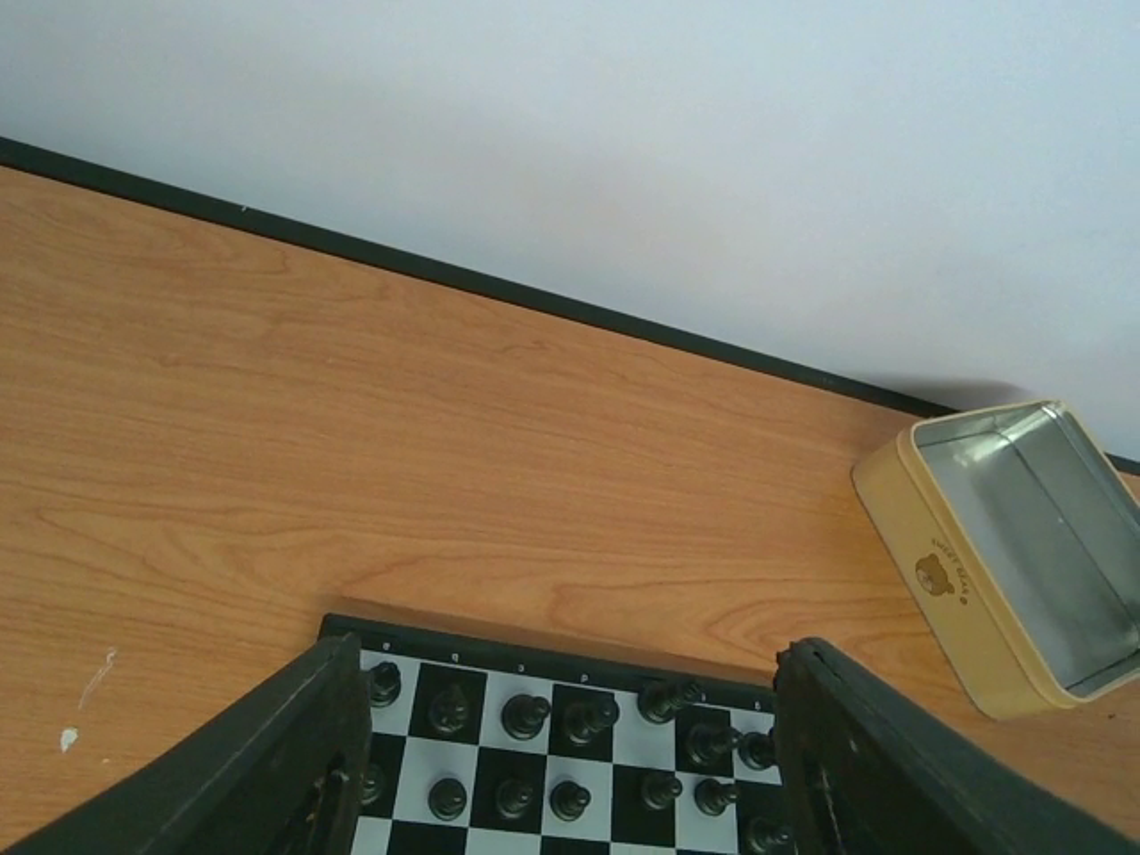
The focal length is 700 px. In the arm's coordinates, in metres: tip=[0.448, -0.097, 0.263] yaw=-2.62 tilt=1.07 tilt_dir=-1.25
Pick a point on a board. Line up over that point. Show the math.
Board: at (414, 756)
Where the gripper would land: (375, 827)
Offset right in the picture ≈ 0.012 m
Offset up in the picture ≈ 0.027 m
Picture right, in the arm's axes = (cos(yaw), sin(yaw)) = (cos(-2.62), sin(-2.62)) = (-0.867, -0.498)
Picture up, in the arm's axes = (-sin(yaw), cos(yaw)) = (0.498, -0.867)
Move = offset right × picture right + offset up × picture up = 0.012 × (-0.867, -0.498) + 0.027 × (0.498, -0.867) = (0.003, -0.029) m
New position = tip + move = (0.448, -0.097) + (0.003, -0.029) = (0.451, -0.126) m
Length of the move = √(0.003² + (-0.029)²) = 0.029 m
Lined up to begin with (within 0.02 m)? 0.029 ≥ 0.02, so no
